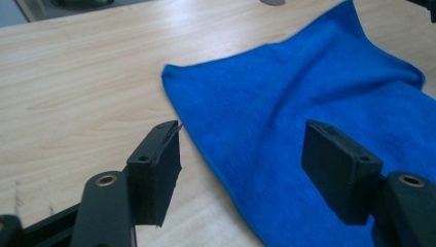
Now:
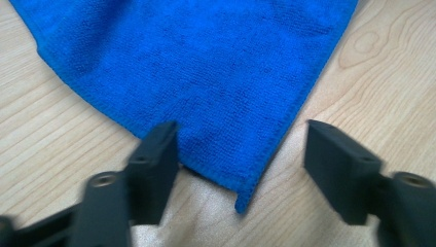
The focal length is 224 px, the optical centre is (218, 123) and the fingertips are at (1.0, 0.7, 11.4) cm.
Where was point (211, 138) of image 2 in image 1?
out of view
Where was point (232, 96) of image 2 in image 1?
out of view
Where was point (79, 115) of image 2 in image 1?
[238, 239]
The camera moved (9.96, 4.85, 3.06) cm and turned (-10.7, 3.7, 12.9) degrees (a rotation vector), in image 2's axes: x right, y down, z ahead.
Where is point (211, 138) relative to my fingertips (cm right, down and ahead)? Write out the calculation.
Same point in image 1: out of view, so can't triangulate
Estimated depth ≈ 10.1 cm
Right of the camera = (x - centre x) · depth / focal length = (211 - 218) · 10.1 / 224 = -0.3 cm
Down from the camera = (y - centre y) · depth / focal length = (138 - 123) · 10.1 / 224 = 0.7 cm
From the fingertips = (right, down, depth) - fingertips = (-0.3, 0.7, 10.1) - (1.0, 0.7, 11.4) = (-1.3, 0.0, -1.3) cm
Would the fingertips close on that exact spot? yes
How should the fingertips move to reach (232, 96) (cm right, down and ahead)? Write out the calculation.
Same point in image 1: out of view, so can't triangulate
Estimated depth ≈ 11.2 cm
Right of the camera = (x - centre x) · depth / focal length = (232 - 218) · 11.2 / 224 = 0.7 cm
Down from the camera = (y - centre y) · depth / focal length = (96 - 123) · 11.2 / 224 = -1.3 cm
From the fingertips = (right, down, depth) - fingertips = (0.7, -1.3, 11.2) - (1.0, 0.7, 11.4) = (-0.3, -2.0, -0.2) cm
Would the fingertips close on that exact spot? no
